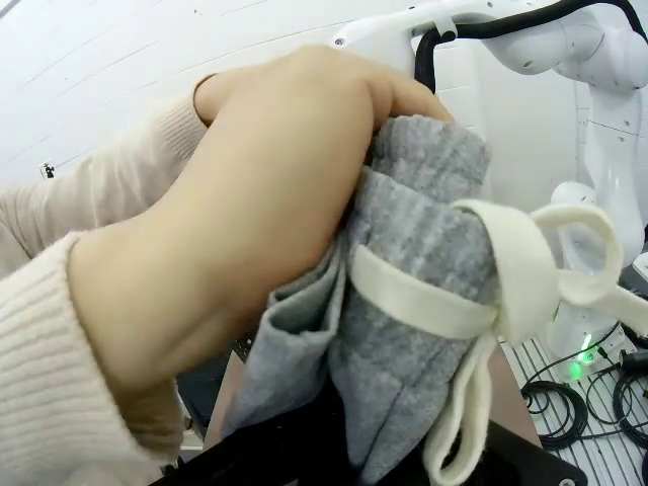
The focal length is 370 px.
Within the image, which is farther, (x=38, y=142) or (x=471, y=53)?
(x=38, y=142)

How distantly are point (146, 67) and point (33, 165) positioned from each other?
3.299ft

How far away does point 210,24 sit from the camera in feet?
4.448

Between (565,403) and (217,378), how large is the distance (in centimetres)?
102.7

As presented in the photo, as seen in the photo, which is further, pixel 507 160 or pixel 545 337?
pixel 507 160

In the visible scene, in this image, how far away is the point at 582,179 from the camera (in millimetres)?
1583

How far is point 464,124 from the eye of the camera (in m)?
1.516

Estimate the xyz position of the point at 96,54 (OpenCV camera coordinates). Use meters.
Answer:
(-1.123, -0.963, 1.393)

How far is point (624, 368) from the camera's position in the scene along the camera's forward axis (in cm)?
57.7

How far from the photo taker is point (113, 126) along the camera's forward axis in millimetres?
1577

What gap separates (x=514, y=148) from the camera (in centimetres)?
154.1

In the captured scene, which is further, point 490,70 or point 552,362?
point 490,70

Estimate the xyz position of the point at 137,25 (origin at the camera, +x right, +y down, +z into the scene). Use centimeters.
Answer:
(-87.0, -104.2, 133.9)

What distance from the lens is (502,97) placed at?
1431 mm

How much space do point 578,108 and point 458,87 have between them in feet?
2.223

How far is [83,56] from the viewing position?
1392 millimetres

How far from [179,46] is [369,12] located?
2.798ft

